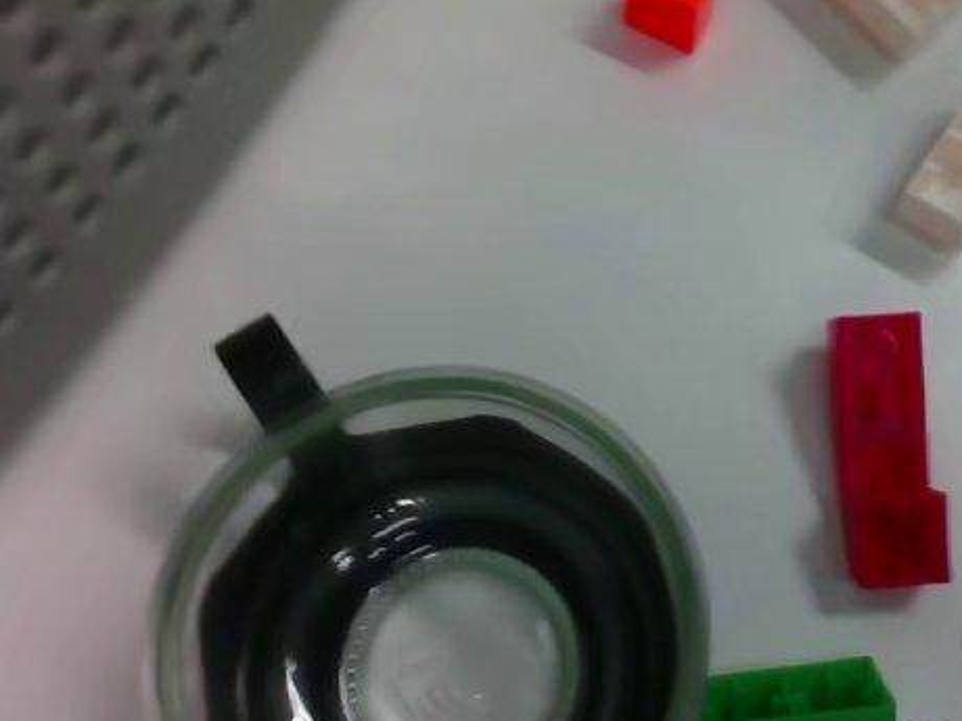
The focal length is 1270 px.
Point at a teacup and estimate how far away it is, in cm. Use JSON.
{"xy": [427, 630], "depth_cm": 21.8}
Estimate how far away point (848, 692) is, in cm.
21.2
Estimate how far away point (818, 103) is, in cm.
25.5
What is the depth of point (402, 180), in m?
0.25
